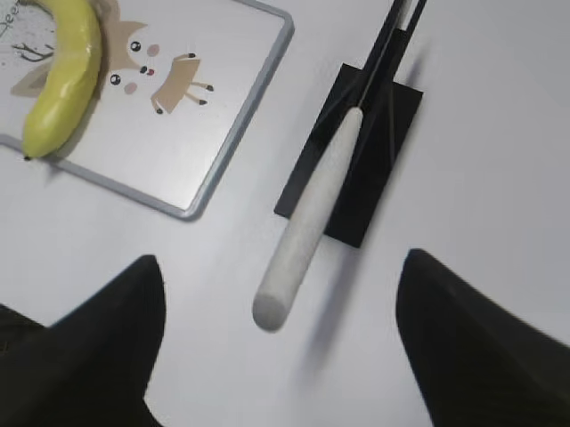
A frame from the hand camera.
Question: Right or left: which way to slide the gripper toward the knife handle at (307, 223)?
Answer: Right.

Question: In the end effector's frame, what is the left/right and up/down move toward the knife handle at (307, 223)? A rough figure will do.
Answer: 1 centimetre to the right, 3 centimetres down.

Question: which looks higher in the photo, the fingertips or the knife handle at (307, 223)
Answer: In the photo, the knife handle at (307, 223) appears higher than the fingertips.

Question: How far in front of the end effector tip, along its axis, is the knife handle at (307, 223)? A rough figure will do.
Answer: 9 centimetres.

